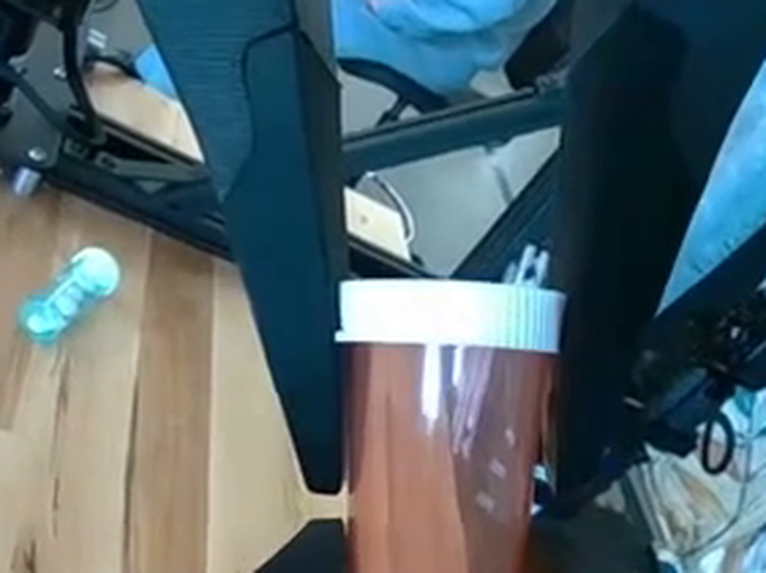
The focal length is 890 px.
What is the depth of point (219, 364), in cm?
52.1
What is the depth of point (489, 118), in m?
0.542
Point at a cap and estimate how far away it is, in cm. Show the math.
Position in the image: (448, 320)
Endpoints: (340, 307), (561, 320)
Size in pixels = √((561 − 340)² + (320 − 307)²) = 221 px
Real size ≈ 2.4 cm
Distance from the camera = focal length × real size / size in pixels = 890 × 2.4 / 221 = 9.7 cm
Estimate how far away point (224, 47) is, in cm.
9.4
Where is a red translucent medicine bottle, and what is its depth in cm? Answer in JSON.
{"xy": [434, 541], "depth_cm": 9.6}
